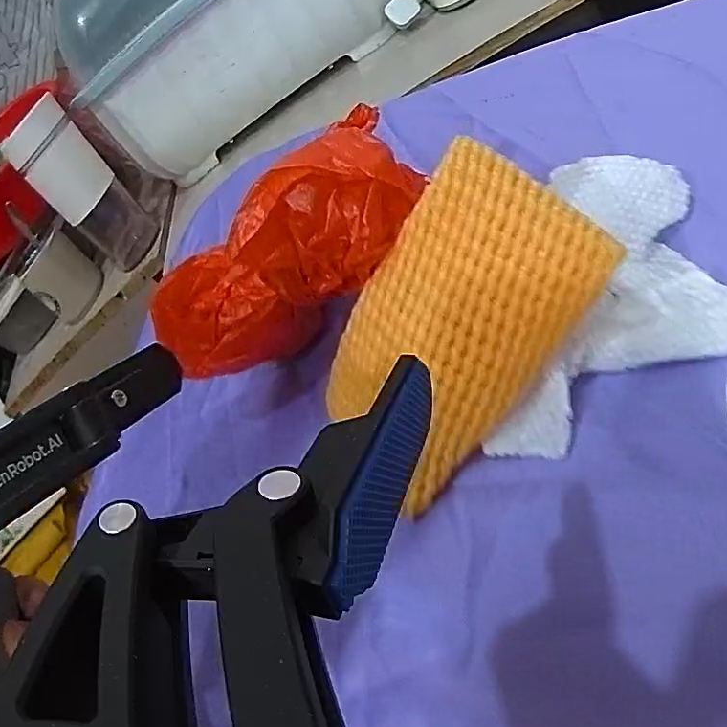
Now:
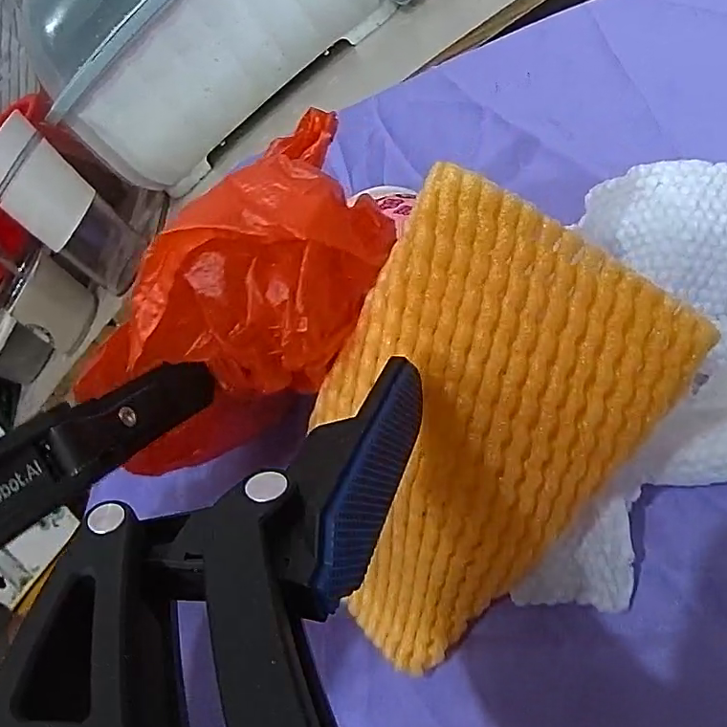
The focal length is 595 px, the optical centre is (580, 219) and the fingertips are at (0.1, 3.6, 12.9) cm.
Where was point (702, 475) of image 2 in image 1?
[621, 360]
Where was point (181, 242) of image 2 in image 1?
[285, 176]
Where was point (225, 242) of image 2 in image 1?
[317, 177]
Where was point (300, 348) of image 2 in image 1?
[360, 249]
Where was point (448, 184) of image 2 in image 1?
[464, 148]
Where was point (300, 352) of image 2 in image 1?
[359, 252]
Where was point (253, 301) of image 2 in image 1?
[330, 218]
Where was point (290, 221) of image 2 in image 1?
[363, 165]
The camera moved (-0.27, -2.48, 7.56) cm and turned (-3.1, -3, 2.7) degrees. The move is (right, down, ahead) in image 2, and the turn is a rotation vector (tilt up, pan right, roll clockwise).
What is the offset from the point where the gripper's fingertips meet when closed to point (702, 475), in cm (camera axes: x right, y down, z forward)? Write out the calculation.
Same point in image 1: (621, 360)
Lens distortion: too large to triangulate
Depth ≈ 13.6 cm
Right of the camera ≈ 3.0 cm
Down from the camera ≈ 6.4 cm
From the fingertips = (right, down, depth) - fingertips = (3.0, 6.4, 13.6) - (0.1, 3.6, 12.9) = (2.9, 2.8, 0.7) cm
Between the fingers? no
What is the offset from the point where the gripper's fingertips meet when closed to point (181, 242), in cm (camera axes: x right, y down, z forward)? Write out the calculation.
Same point in image 1: (285, 176)
Lens distortion: too large to triangulate
Depth ≈ 11.4 cm
Right of the camera ≈ -9.2 cm
Down from the camera ≈ 0.5 cm
From the fingertips = (right, down, depth) - fingertips = (-9.2, 0.5, 11.4) - (0.1, 3.6, 12.9) = (-9.3, -3.1, -1.5) cm
Between the fingers? no
